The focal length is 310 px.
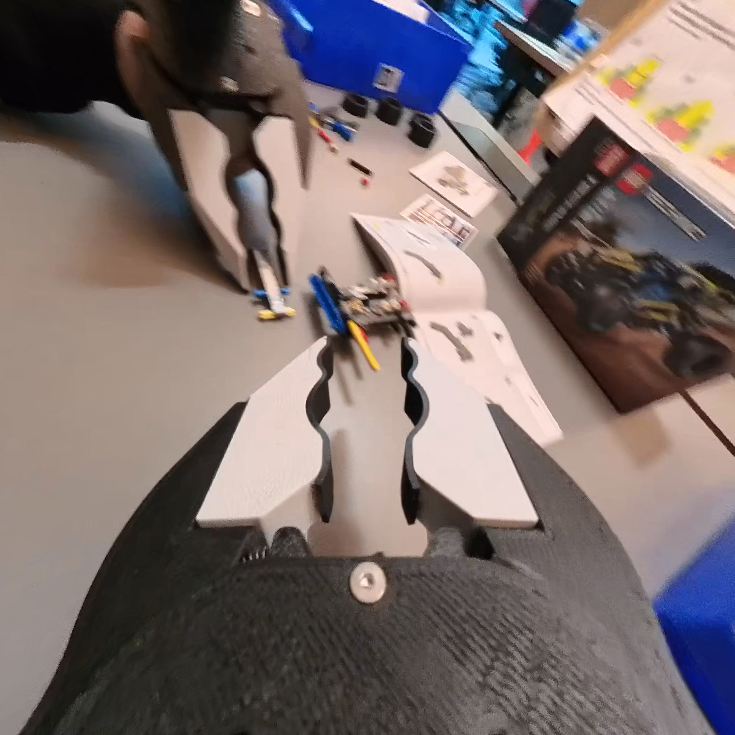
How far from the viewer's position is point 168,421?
15.9cm

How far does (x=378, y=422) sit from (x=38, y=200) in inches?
10.25

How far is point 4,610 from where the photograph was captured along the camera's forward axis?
109 mm

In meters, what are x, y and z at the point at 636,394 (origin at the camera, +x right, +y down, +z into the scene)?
(0.247, 0.024, 0.283)

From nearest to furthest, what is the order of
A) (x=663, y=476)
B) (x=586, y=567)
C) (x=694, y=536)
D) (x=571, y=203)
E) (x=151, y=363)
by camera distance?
(x=586, y=567), (x=151, y=363), (x=694, y=536), (x=663, y=476), (x=571, y=203)

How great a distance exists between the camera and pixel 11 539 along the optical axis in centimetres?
11.9

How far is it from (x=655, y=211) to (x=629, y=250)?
0.103 feet

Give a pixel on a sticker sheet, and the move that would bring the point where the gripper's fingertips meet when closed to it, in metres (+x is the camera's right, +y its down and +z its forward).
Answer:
[441, 222], offset (0.091, -0.162, 0.223)

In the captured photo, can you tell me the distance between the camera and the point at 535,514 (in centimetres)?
6.4

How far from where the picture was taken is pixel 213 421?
0.166 meters

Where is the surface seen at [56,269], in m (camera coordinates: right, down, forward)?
(-0.180, -0.057, 0.179)

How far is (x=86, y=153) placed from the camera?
0.231 meters

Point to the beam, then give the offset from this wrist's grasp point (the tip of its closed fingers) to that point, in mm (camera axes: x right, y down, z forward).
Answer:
(274,298), offset (-64, -33, 59)

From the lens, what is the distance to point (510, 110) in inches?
88.25

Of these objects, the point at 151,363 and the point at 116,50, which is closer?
the point at 151,363

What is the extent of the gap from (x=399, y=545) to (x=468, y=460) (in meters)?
0.119

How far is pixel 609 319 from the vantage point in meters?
0.293

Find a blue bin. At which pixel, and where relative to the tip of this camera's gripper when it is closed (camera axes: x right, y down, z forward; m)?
(378, 51), offset (0.016, -0.453, 0.304)

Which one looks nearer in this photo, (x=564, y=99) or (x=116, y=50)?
(x=116, y=50)

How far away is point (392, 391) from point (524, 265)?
258 mm
